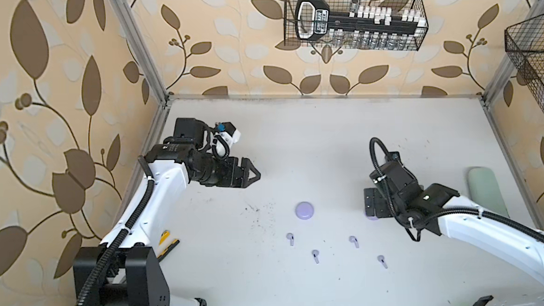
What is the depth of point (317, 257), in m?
0.868
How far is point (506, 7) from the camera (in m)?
0.990
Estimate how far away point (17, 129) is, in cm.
65.7
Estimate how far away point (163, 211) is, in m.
0.513
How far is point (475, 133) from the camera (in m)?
1.133
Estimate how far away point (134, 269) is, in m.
0.417
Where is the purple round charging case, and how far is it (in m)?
(304, 210), 0.941 m
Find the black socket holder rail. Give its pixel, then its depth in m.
(315, 19), 0.850 m
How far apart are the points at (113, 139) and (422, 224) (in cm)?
85.7
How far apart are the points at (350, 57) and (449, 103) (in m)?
0.405
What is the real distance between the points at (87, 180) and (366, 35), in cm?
80.3
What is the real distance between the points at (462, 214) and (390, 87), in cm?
73.7
